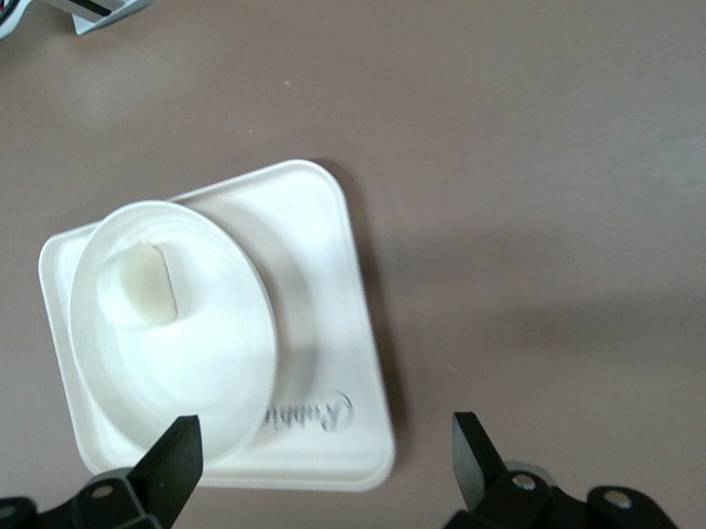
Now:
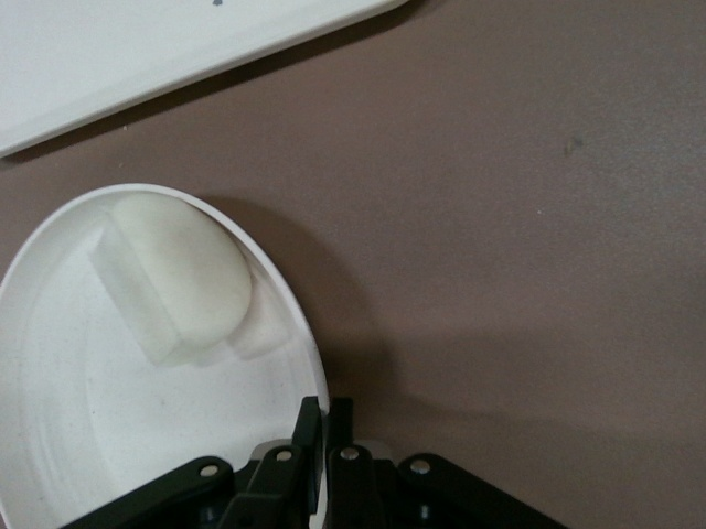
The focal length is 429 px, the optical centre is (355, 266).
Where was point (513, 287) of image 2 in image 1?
out of view
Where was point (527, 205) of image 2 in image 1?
out of view
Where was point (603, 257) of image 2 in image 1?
out of view
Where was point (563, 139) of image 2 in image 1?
out of view
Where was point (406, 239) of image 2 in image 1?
out of view
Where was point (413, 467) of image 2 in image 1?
on the gripper
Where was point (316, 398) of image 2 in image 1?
on the gripper
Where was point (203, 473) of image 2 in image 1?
on the gripper
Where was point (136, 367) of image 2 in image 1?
out of view
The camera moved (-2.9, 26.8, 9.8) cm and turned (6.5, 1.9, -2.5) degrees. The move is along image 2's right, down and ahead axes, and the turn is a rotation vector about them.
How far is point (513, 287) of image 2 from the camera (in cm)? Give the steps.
In image 1: out of view, so can't triangulate
Depth by eye ≈ 15.6 cm
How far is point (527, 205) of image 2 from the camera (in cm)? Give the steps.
In image 1: out of view, so can't triangulate
Depth by eye ≈ 15.5 cm
